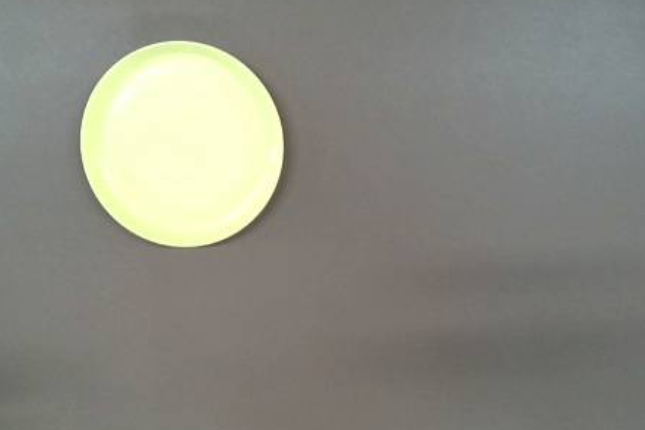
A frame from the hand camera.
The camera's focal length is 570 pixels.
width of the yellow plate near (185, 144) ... 189 mm
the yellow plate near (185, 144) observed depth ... 531 mm
